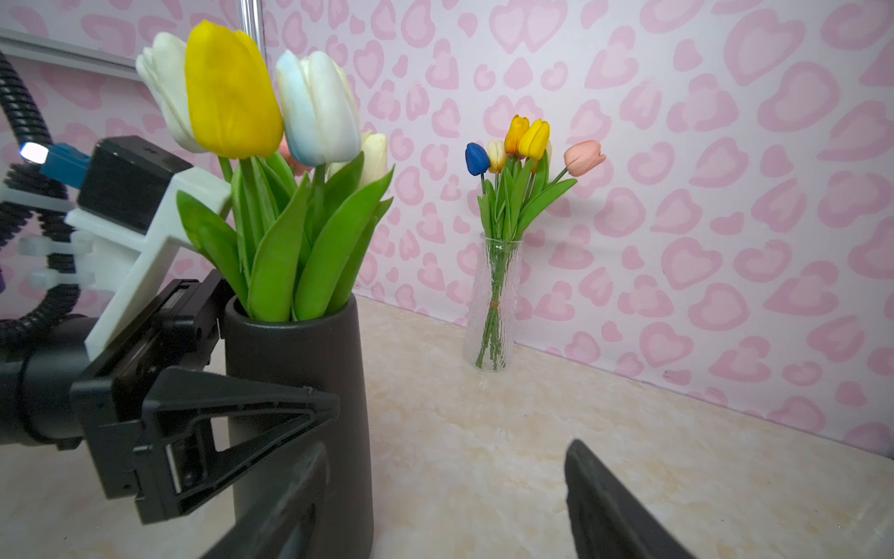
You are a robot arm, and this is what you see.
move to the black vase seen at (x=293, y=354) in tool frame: left by 8.2 cm, down by 2.5 cm and forward by 7.7 cm
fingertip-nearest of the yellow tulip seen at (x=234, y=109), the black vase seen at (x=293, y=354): black vase
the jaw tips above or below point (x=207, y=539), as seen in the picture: above
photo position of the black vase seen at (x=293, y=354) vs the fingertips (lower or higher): higher
